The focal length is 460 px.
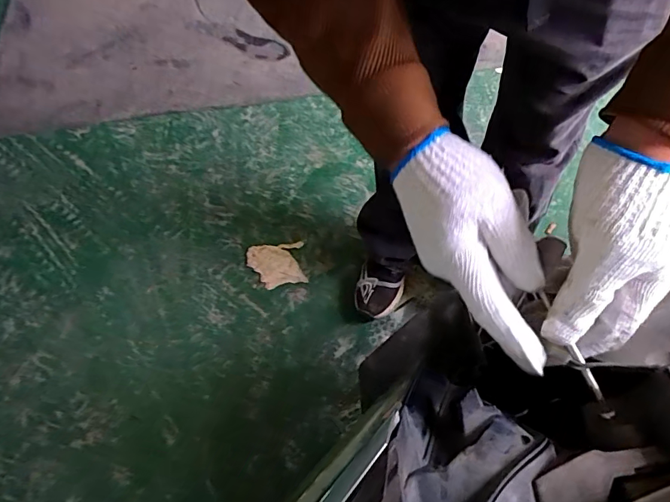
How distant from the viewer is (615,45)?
0.495m

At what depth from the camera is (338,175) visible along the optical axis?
1221mm

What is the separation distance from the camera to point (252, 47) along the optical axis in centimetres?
143.6

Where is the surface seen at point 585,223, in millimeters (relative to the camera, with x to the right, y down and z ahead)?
(153, -17, 268)

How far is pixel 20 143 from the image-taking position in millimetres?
1341

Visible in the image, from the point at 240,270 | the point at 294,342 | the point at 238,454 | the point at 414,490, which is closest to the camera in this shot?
the point at 414,490

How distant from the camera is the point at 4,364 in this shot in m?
1.088

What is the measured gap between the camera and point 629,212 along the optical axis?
0.824 ft

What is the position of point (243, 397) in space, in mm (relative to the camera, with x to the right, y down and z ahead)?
(-188, 309, 992)

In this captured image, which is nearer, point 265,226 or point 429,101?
point 429,101

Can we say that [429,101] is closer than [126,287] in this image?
Yes

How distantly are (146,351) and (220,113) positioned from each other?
2.218ft

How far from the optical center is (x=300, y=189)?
1.221m

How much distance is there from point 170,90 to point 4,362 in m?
0.791

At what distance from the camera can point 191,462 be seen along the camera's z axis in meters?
0.939

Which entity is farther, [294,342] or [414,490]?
[294,342]

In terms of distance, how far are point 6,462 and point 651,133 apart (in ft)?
4.102

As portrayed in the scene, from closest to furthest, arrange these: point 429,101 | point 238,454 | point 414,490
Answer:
point 414,490 → point 429,101 → point 238,454

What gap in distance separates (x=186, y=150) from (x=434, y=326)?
1.038 metres

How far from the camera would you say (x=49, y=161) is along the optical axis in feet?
4.279

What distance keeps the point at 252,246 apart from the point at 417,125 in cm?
87.8

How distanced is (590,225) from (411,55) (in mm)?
185

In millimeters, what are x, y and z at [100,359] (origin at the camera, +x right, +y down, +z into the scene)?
(-506, 237, 1059)
